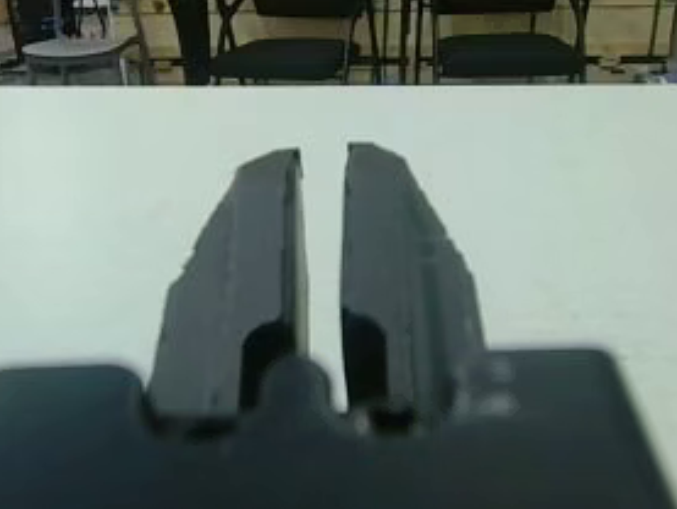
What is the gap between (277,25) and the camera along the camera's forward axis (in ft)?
10.17

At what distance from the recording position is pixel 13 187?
0.48m

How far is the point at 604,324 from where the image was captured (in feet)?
0.99

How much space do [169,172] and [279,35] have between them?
2.76 metres

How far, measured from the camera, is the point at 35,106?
2.320 ft

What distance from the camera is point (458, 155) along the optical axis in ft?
1.74

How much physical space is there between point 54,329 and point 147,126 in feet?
1.18

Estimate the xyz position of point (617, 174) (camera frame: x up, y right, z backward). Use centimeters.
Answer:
(5.3, 18.3, -47.8)

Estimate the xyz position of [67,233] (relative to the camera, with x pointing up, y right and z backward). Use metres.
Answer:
(0.012, -0.153, -0.404)

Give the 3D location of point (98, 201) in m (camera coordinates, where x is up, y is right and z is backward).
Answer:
(0.033, -0.150, -0.449)

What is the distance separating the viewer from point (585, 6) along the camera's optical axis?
3.00m

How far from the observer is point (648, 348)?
285mm

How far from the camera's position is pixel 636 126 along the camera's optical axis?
59.5 centimetres

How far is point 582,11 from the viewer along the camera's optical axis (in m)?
2.99
